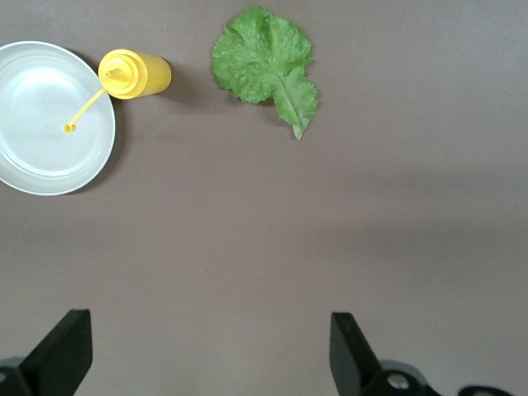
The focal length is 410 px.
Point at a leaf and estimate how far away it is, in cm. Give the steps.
Pixel: (261, 54)
Opposite edges: (223, 32), (317, 95)
Size in pixels = sqrt((317 - 223)^2 + (95 - 32)^2) = 113 px
Physical size: about 14.3 cm
Depth = focal length * physical size / size in pixels = 410 * 14.3 / 113 = 51.9 cm
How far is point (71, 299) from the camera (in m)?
0.607
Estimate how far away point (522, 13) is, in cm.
50.0
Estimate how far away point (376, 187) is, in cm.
55.4
